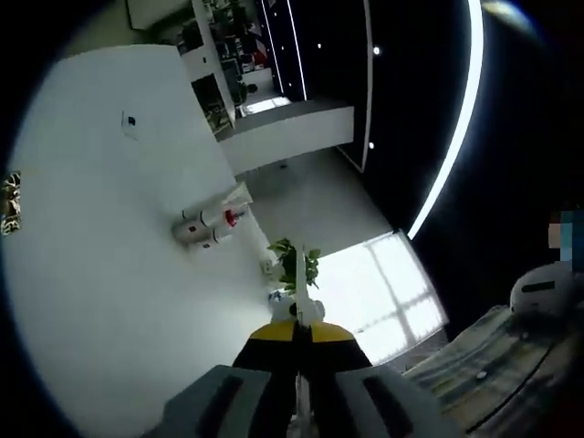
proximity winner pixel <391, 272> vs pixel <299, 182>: pixel <391, 272>
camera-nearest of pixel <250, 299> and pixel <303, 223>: pixel <250, 299>
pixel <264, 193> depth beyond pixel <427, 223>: 0.95 m
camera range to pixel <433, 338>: 1.93 m
